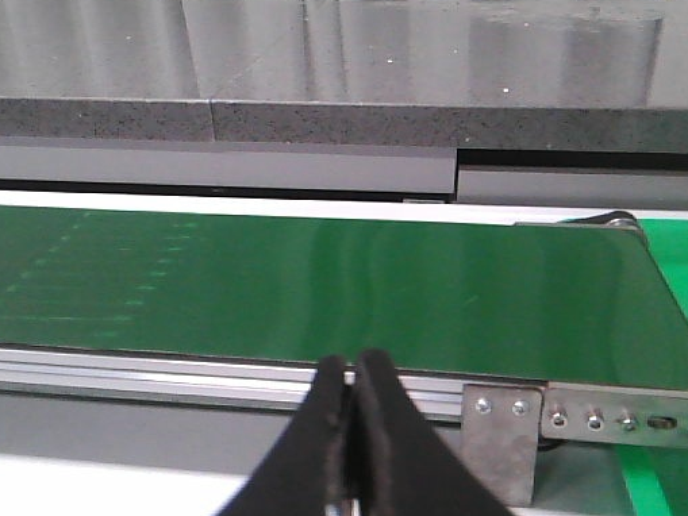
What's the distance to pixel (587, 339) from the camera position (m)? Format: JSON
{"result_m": 0.315}

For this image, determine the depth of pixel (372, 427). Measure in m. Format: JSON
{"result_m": 0.089}

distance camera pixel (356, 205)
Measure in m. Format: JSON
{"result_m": 0.611}

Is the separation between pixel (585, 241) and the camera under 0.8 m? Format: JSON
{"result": true}

